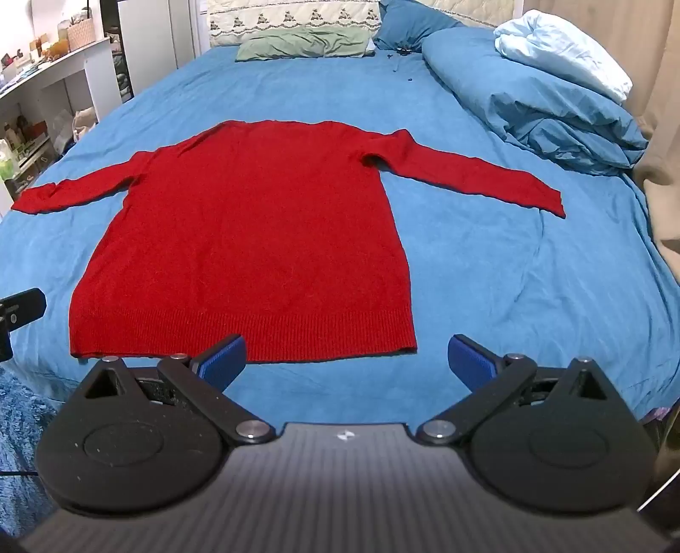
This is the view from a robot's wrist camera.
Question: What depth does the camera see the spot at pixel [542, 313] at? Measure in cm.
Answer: 32.3 cm

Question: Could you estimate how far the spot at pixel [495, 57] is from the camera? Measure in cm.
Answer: 72.6 cm

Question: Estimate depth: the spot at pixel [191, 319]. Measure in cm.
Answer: 25.6 cm

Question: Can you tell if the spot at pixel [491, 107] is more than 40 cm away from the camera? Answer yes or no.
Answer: Yes

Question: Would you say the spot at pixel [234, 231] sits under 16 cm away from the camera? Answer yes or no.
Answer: No

